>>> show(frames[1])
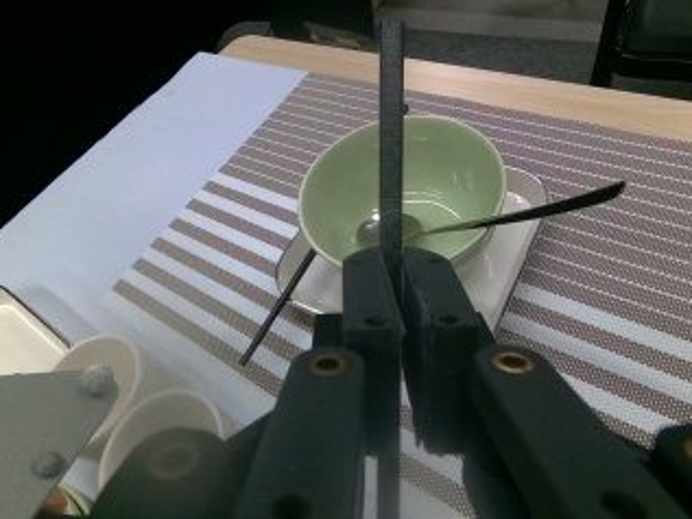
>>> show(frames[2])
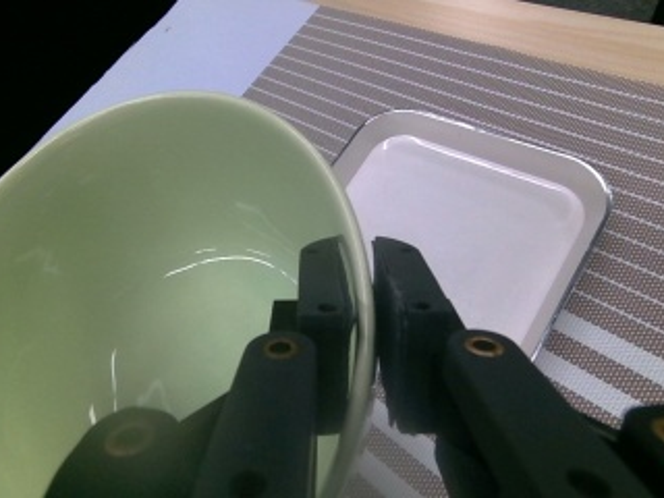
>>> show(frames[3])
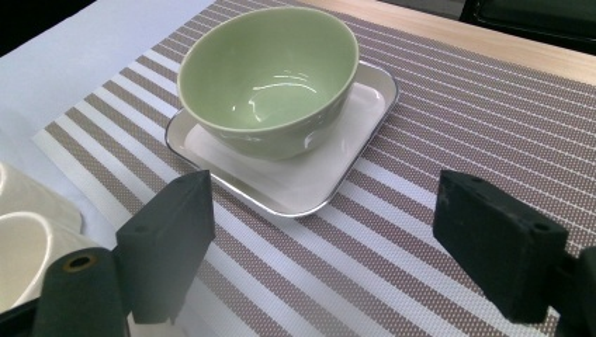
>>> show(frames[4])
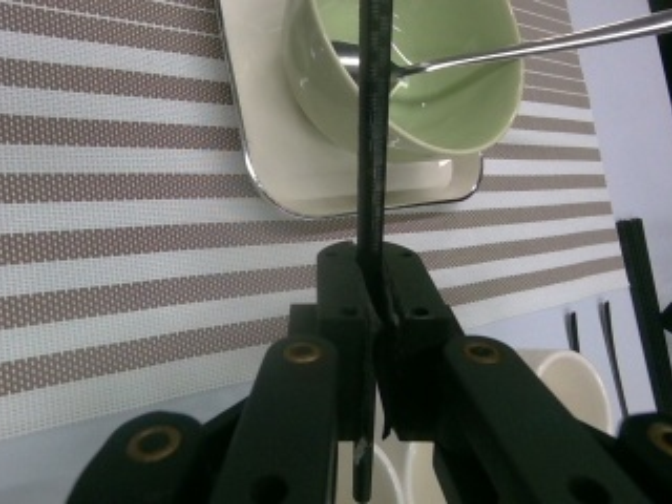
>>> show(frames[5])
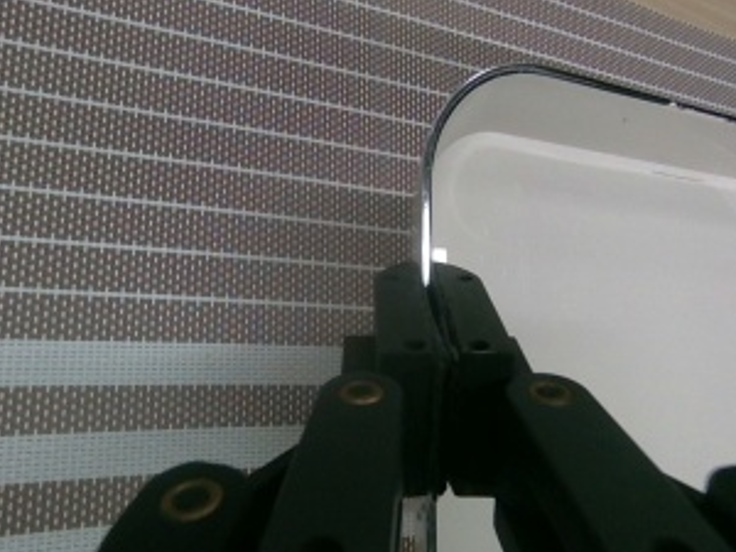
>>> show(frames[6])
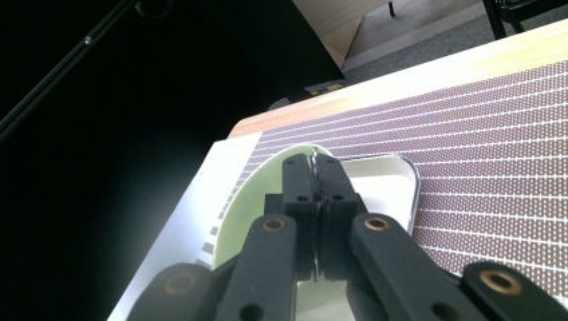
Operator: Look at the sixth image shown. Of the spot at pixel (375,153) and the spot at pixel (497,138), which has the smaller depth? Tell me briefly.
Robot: The spot at pixel (497,138) is closest.
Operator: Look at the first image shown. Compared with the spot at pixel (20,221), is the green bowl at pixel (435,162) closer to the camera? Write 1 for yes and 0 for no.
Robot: 1
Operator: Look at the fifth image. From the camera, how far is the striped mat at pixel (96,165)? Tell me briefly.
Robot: The depth is 5.5 inches.
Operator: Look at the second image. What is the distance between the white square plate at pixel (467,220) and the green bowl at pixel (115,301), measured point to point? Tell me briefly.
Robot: roughly 7.6 inches
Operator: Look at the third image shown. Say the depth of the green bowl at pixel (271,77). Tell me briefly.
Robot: 10.2 inches.
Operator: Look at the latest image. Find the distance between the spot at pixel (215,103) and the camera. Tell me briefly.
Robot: 55.0 inches.
